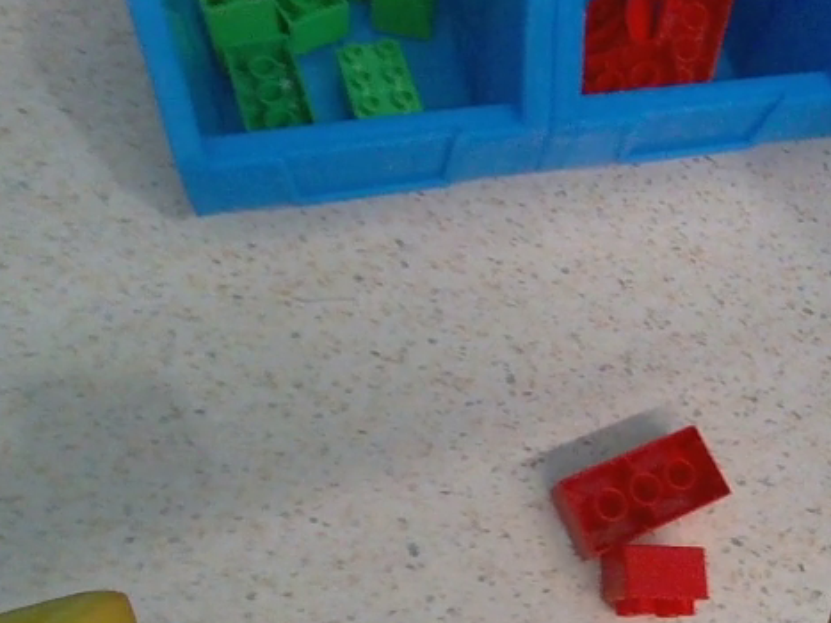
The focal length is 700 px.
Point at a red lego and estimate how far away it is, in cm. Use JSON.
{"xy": [668, 477], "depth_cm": 27.7}
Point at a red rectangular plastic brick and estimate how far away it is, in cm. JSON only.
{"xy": [694, 9], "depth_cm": 34.7}
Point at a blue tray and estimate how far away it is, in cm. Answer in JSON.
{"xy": [810, 68], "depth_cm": 33.0}
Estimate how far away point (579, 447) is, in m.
0.301
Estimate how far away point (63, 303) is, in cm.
29.9
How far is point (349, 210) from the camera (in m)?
0.331
